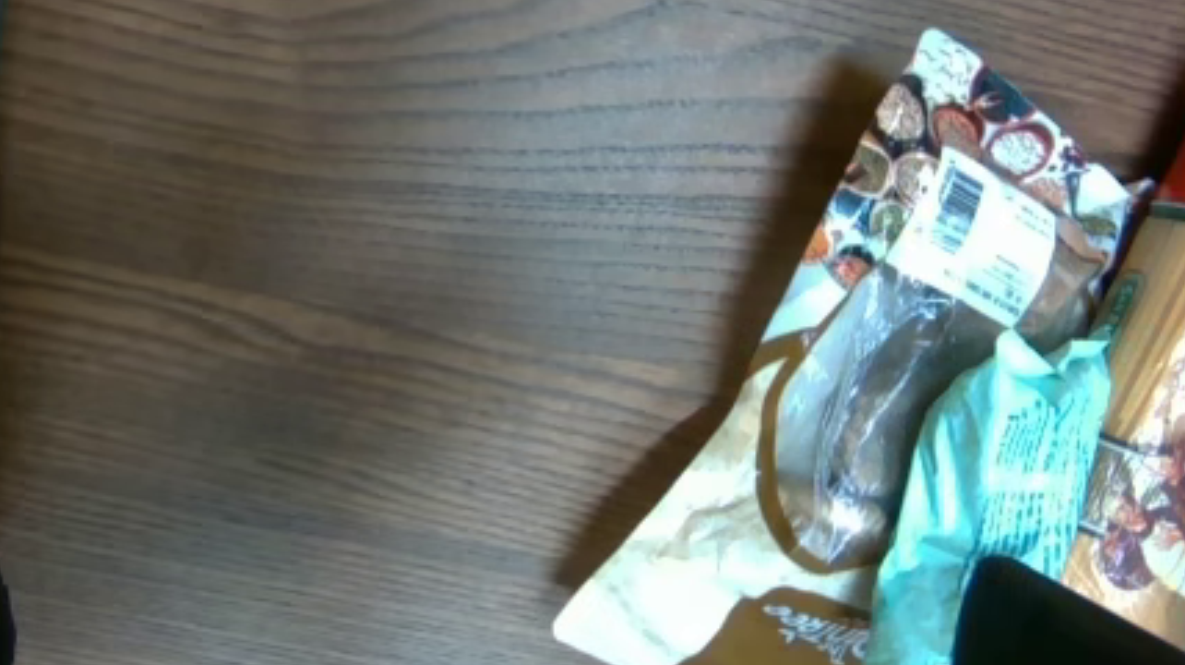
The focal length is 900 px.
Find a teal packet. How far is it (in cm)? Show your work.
Position in the image: (1011, 425)
Edges: (906, 499), (1070, 548)
Size in the image = √((1070 − 906)² + (548 − 499)²) = 171 px
Physical size ≈ 5.2 cm
Depth = focal length × physical size ÷ size in the image = 900 × 5.2 ÷ 171 = 27.4 cm
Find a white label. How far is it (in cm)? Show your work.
Position in the image: (975, 242)
Edges: (950, 295), (1008, 187)
Size in the image = √((1008 − 950)² + (295 − 187)²) = 123 px
Physical size ≈ 3.7 cm
Depth = focal length × physical size ÷ size in the image = 900 × 3.7 ÷ 123 = 27.1 cm
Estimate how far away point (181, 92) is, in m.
0.291
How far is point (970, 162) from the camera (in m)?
0.267
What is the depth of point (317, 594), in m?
0.316
